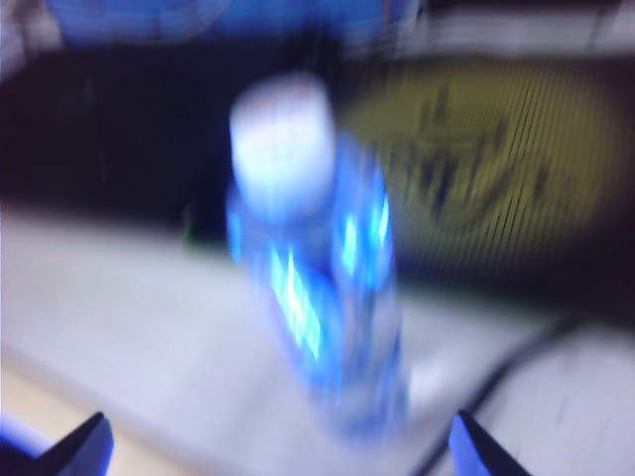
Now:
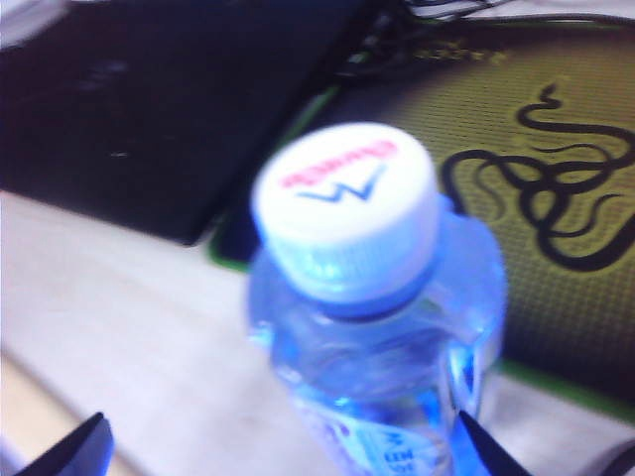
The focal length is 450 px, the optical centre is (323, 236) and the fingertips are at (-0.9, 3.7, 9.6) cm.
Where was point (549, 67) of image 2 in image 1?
[442, 84]
